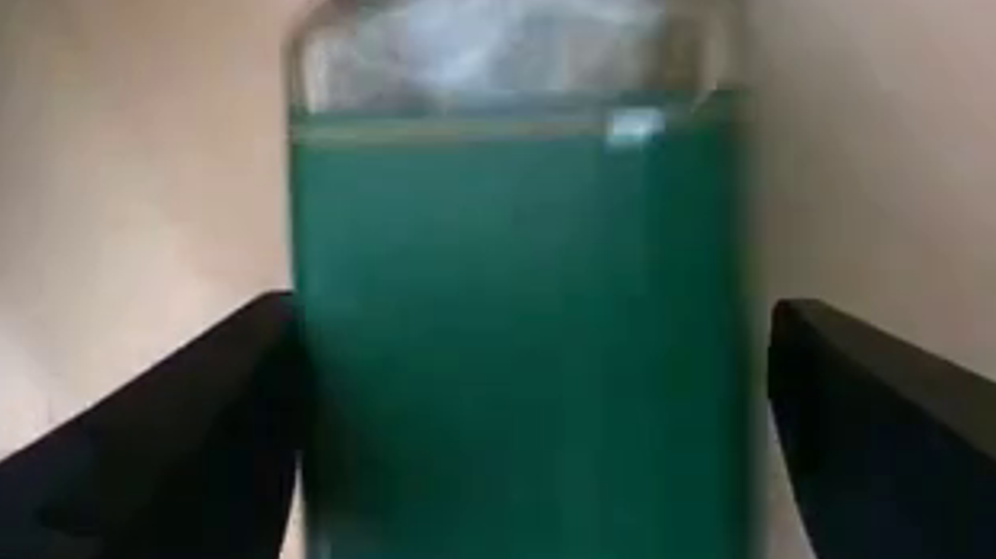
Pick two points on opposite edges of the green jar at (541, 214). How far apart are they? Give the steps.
True size ~ 4.0 cm
Endpoints: (290, 220), (743, 211)
Apparent size = sqrt((743 - 290)**2 + (220 - 211)**2) = 453 px
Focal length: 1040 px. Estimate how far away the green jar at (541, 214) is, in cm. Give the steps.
Distance from the camera = focal length * true size / apparent size = 1040 * 4.0 / 453 = 9.2 cm
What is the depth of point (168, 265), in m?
0.151
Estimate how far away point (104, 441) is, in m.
0.072
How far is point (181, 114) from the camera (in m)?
0.151
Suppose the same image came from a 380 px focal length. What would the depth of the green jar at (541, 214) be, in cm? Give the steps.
Distance from the camera = focal length * true size / apparent size = 380 * 4.0 / 453 = 3.4 cm
